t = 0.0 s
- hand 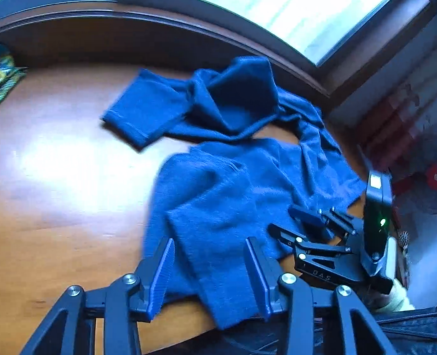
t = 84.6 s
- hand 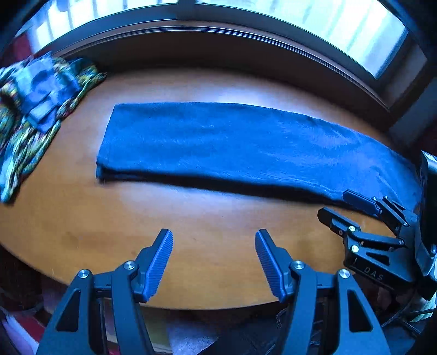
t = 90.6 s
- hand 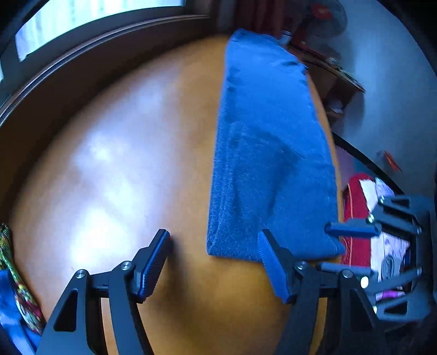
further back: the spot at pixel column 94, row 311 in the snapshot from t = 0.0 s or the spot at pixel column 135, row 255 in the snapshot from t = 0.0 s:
The spot at pixel column 135, row 255 in the snapshot from t = 0.0 s.
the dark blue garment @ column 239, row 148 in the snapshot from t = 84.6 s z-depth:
0.210 metres.
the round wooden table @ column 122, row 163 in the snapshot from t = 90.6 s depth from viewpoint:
0.153 metres.
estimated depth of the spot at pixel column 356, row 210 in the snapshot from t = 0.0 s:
0.445 metres.
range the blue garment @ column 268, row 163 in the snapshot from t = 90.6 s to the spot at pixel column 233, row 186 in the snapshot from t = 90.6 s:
0.050 metres.
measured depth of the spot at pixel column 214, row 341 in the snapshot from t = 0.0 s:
0.147 metres.
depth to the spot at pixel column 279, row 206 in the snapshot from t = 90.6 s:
0.156 metres.
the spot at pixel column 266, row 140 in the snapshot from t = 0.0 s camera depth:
0.316 metres.
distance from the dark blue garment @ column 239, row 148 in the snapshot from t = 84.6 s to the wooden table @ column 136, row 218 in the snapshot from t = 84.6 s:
0.150 metres.
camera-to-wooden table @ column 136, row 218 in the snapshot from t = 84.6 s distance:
0.170 metres.
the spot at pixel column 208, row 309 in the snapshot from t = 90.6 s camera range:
0.107 metres.
